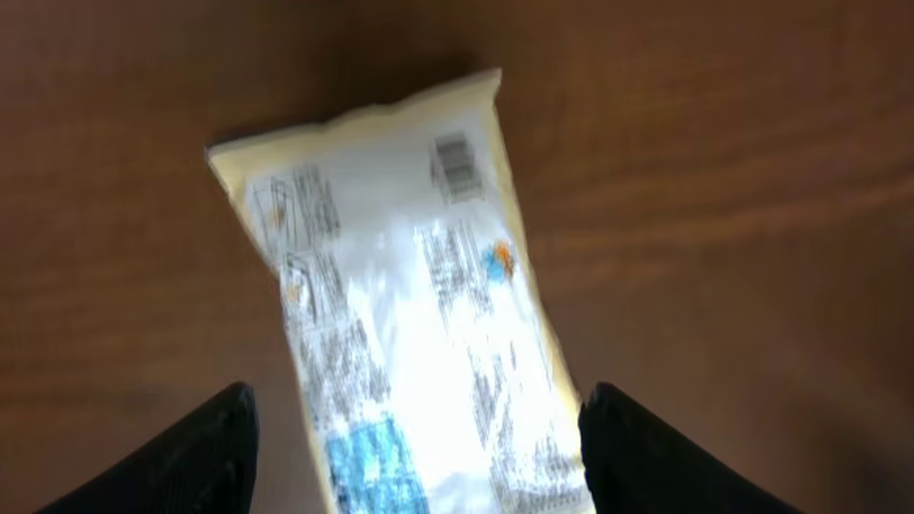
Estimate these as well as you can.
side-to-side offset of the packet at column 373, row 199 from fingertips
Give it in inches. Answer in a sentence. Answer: The off-center distance of the packet at column 373, row 199 from the gripper centerline is 0.7in left.
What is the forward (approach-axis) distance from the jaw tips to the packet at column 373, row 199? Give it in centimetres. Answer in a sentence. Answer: In the pointing direction, the distance still to close between the jaws and the packet at column 373, row 199 is 12.2cm.
